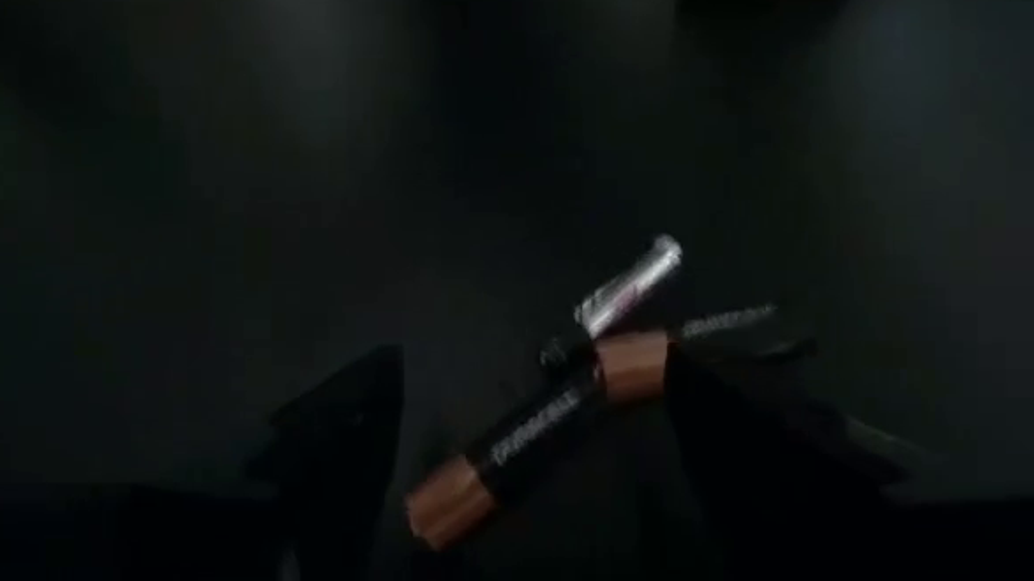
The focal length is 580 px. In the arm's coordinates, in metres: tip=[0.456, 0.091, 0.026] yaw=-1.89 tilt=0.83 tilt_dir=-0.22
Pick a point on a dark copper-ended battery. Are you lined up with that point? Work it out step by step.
Dark copper-ended battery: at (512, 449)
Where the gripper would land if lowered vertically: (533, 394)
Offset right in the image: about -0.004 m
Offset up in the image: about -0.012 m
Image right, in the arm's axes = (cos(yaw), sin(yaw)) = (cos(-1.89), sin(-1.89)) = (-0.314, -0.949)
Image up, in the arm's axes = (-sin(yaw), cos(yaw)) = (0.949, -0.314)
Move = offset right * image right + offset up * image up = -0.004 * (-0.314, -0.949) + (-0.012) * (0.949, -0.314) = (-0.010, 0.008) m
Target = tip + move = (0.456, 0.091) + (-0.010, 0.008) = (0.446, 0.099) m
Length of the move = sqrt((-0.010)^2 + 0.008^2) = 0.013 m
Lined up (within 0.02 m)? 0.013 < 0.02, so yes
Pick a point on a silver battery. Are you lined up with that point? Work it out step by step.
Silver battery: at (629, 290)
Where the gripper would land if lowered vertically: (533, 394)
Offset right in the image: about 0.025 m
Offset up in the image: about 0.026 m
Image right, in the arm's axes = (cos(yaw), sin(yaw)) = (cos(-1.89), sin(-1.89)) = (-0.314, -0.949)
Image up, in the arm's axes = (-sin(yaw), cos(yaw)) = (0.949, -0.314)
Move = offset right * image right + offset up * image up = 0.025 * (-0.314, -0.949) + 0.026 * (0.949, -0.314) = (0.017, -0.032) m
Target = tip + move = (0.456, 0.091) + (0.017, -0.032) = (0.473, 0.059) m
Length of the move = sqrt(0.017^2 + (-0.032)^2) = 0.036 m
Lined up (within 0.02 m)? 0.036 >= 0.02, so no
